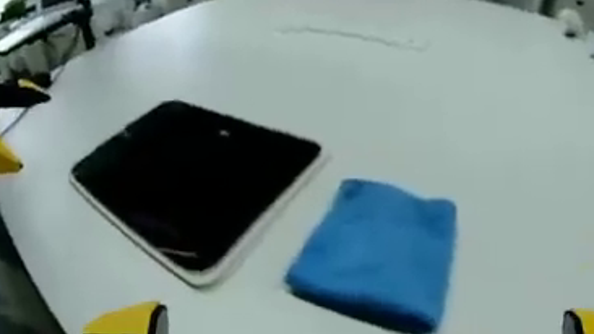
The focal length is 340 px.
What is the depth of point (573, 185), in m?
0.266
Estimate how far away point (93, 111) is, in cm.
37.7
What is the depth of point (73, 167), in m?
0.271
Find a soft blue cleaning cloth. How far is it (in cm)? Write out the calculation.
Location: (374, 261)
Opposite edges: (310, 235), (449, 272)
Size in pixels = sqrt((449 - 310)^2 + (272 - 235)^2) = 144 px
True size ≈ 8.7 cm
Distance from the camera = focal length * true size / size in pixels = 340 * 8.7 / 144 = 20.5 cm
